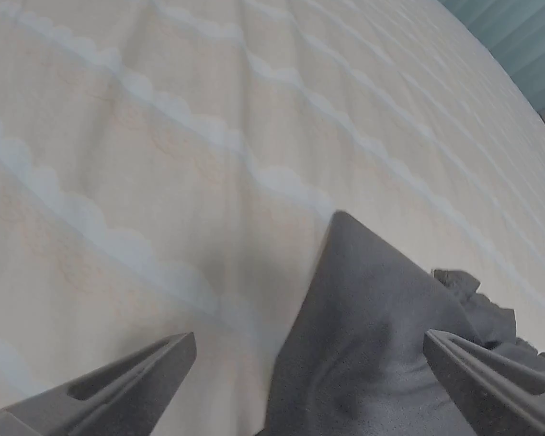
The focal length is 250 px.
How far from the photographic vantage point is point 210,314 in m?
0.106

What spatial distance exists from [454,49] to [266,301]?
65.9cm

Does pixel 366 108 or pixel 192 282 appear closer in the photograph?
pixel 192 282

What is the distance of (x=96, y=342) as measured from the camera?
8.7cm

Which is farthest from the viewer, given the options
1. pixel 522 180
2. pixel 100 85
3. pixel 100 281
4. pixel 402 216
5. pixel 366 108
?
pixel 522 180

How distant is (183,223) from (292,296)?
63 millimetres

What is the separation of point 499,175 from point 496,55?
4.550ft

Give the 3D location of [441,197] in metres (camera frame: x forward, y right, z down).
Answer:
(0.190, 0.150, -0.019)

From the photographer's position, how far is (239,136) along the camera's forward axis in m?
0.138

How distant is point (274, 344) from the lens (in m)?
0.109

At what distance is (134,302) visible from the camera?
9.7 cm

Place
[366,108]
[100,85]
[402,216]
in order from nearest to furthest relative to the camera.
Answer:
[100,85], [402,216], [366,108]

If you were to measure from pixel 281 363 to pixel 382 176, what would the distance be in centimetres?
14.0

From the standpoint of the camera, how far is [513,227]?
236 millimetres

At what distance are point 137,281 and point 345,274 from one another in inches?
3.89

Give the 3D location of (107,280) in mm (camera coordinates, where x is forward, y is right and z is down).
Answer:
(96, -71, 26)

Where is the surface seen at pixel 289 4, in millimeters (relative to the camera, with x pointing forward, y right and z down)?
(207, 11, -220)

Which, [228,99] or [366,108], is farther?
[366,108]

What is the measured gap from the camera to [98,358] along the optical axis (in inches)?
3.35

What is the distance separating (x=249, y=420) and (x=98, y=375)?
0.233 feet

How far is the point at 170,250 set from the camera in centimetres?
10.9

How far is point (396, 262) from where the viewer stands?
13.2 cm

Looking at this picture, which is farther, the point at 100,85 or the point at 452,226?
the point at 452,226
